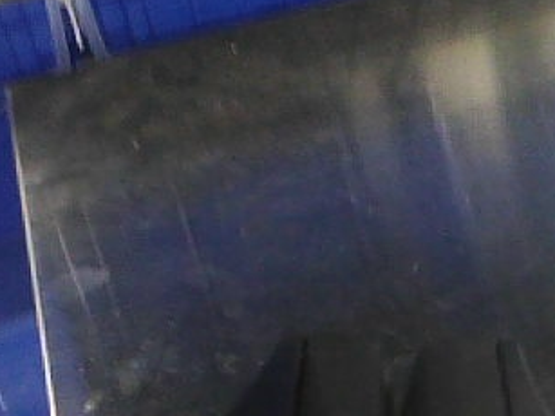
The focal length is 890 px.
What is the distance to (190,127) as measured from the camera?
0.48 meters

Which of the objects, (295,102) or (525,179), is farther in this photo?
(295,102)

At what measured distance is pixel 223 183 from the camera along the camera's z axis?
17.42 inches

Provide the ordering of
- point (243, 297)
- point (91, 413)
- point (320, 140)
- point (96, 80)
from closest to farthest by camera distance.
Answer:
1. point (91, 413)
2. point (243, 297)
3. point (320, 140)
4. point (96, 80)

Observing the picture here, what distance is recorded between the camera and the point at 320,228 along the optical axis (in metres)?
0.41

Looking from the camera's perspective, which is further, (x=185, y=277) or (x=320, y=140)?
(x=320, y=140)

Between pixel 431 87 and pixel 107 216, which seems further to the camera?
pixel 431 87

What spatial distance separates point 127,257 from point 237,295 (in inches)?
2.36

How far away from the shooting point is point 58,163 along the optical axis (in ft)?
1.56

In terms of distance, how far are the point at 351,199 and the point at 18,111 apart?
0.691 feet

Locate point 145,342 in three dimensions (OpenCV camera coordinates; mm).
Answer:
(-53, 55, 372)

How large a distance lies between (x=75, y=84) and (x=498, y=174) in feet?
0.84

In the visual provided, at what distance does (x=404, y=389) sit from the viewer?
0.10 m

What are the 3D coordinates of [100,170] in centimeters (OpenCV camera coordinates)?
(-8.9, -1.9, 46.5)

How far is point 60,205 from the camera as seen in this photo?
44.9 cm

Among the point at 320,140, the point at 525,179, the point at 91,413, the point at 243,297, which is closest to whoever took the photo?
the point at 91,413

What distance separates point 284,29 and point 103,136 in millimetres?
133

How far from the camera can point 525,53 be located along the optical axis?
0.49 metres

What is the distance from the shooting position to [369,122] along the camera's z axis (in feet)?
1.52

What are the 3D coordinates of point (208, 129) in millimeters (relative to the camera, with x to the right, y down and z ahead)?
(-36, -42, 478)

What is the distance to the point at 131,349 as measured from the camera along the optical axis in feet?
1.22

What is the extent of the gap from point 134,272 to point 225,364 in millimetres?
72

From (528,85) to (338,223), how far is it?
0.14m
